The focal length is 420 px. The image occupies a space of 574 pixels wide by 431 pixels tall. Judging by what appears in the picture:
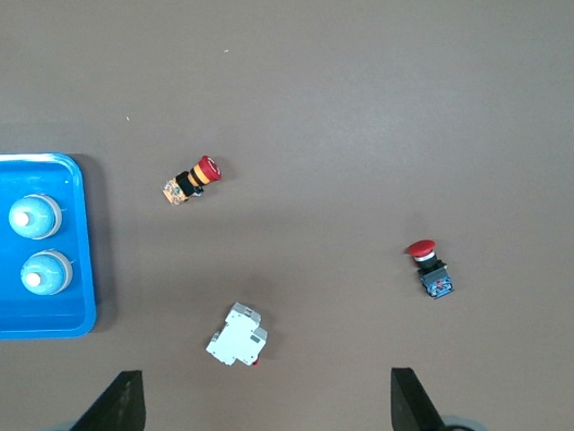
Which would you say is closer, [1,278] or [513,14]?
[513,14]

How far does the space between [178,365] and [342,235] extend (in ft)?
1.042

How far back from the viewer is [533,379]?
0.617 meters

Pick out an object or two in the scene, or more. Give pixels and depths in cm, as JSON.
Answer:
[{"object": "blue tray", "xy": [76, 325], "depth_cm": 60.9}, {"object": "orange-red button", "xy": [194, 177], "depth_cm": 57.6}, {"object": "white breaker", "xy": [237, 336], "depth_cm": 59.1}, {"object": "red-capped button", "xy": [427, 266], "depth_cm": 57.7}]

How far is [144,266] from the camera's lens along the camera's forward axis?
2.038 ft

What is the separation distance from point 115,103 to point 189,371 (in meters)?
0.407

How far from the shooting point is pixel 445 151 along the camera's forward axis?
583 millimetres

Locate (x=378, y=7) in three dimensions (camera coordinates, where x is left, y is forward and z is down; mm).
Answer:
(-123, 564, -279)

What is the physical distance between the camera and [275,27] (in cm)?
57.3

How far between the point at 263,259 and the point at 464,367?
0.343 m

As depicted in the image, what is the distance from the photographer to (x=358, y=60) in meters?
0.573

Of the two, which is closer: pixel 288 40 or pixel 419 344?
pixel 288 40

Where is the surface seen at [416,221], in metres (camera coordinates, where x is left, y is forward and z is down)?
(-0.185, 0.597, 0.009)

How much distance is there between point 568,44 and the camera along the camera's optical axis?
559 mm

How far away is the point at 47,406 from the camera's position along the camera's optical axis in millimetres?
655

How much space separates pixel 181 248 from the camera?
2.020 feet

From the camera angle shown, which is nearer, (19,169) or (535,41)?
(535,41)

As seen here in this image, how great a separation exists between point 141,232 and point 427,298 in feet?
1.406
